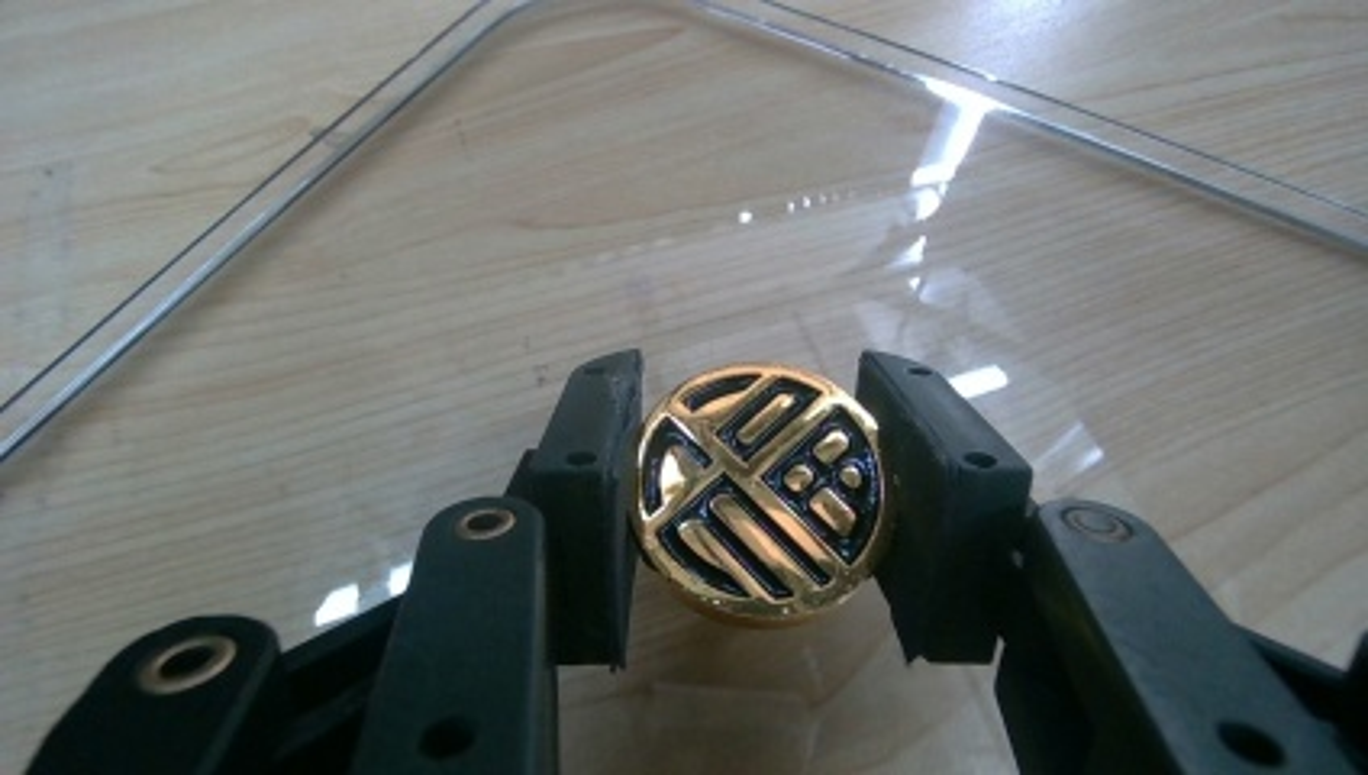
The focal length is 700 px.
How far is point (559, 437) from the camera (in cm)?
8.1
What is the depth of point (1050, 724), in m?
0.064
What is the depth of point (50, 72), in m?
0.188
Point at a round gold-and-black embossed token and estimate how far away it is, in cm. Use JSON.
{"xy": [763, 527], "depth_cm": 8.2}
